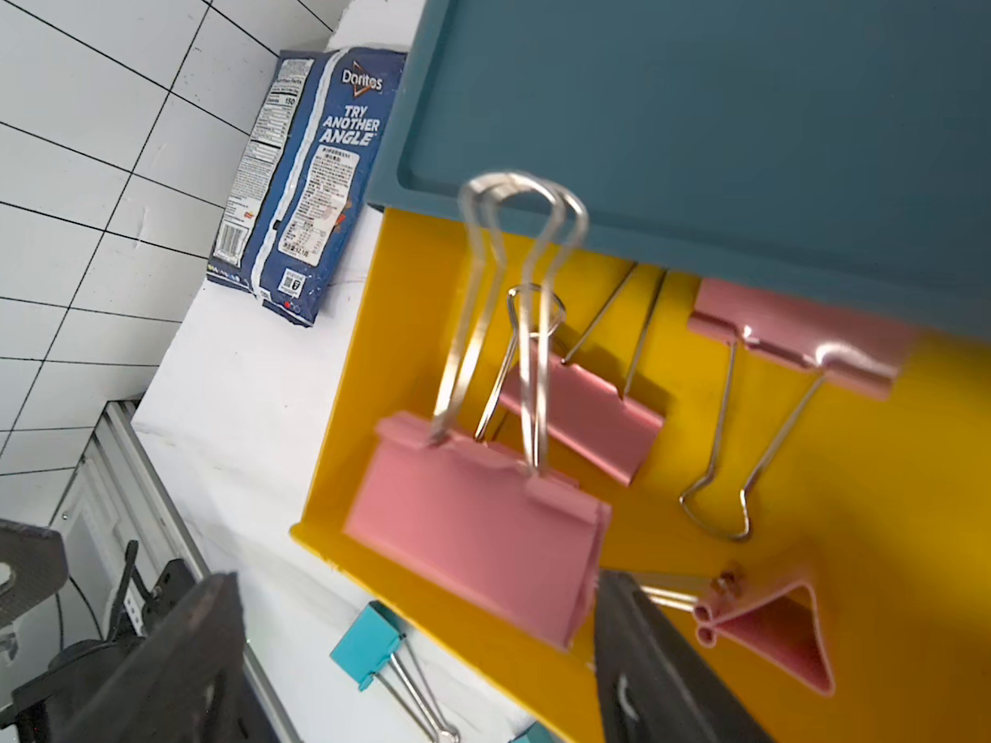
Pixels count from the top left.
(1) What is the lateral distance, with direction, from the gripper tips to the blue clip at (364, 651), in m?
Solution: 0.038 metres to the left.
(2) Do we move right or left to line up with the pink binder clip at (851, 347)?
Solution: Right.
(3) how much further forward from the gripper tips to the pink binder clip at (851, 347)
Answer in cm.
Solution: 6.2 centimetres.
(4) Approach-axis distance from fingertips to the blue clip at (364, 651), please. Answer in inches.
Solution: 6.8 inches.
